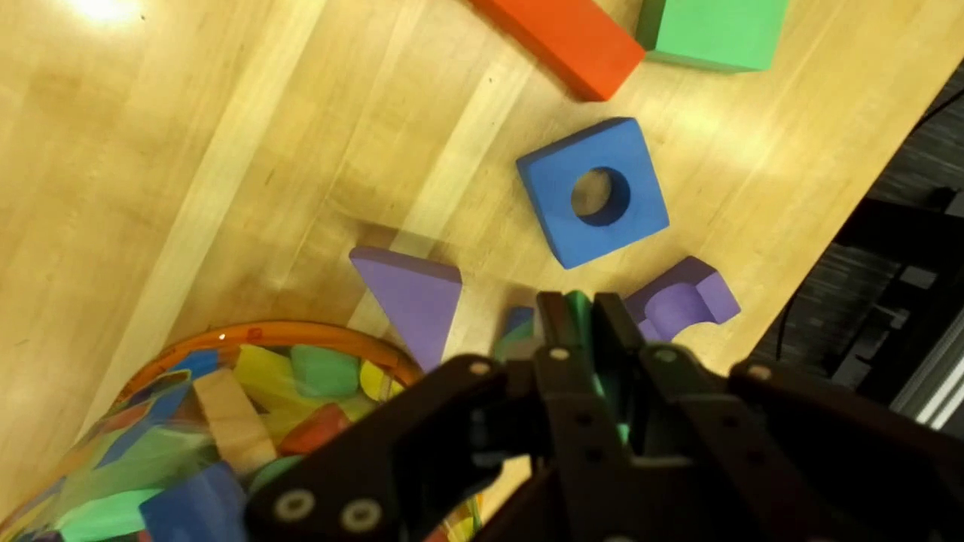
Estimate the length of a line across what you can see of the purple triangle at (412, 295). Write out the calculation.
Real span ≈ 5.6 cm
Edge pixels: (386, 313), (455, 268)
Span in pixels = √((455 − 386)² + (313 − 268)²) = 82 px
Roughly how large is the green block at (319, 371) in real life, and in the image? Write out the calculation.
Real span ≈ 4.1 cm
Edge pixels: (292, 370), (358, 374)
Span in pixels = √((358 − 292)² + (374 − 370)²) = 66 px
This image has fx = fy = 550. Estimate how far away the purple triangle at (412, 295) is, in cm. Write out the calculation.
Distance = focal length × real span ÷ span in pixels = 550 × 5.6 ÷ 82 = 37.6 cm
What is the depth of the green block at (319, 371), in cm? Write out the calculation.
Distance = focal length × real span ÷ span in pixels = 550 × 4.1 ÷ 66 = 34.2 cm
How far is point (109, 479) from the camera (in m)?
0.248
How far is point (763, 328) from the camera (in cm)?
44.0
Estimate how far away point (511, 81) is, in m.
0.363
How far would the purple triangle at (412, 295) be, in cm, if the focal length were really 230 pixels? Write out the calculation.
Distance = focal length × real span ÷ span in pixels = 230 × 5.6 ÷ 82 = 15.7 cm
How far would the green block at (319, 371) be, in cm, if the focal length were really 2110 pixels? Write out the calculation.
Distance = focal length × real span ÷ span in pixels = 2110 × 4.1 ÷ 66 = 131.1 cm
